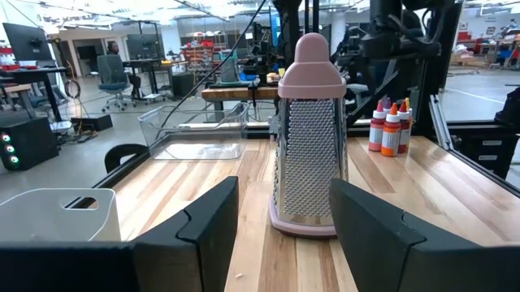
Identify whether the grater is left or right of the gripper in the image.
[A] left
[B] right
B
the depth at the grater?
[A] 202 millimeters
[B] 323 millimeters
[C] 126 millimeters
B
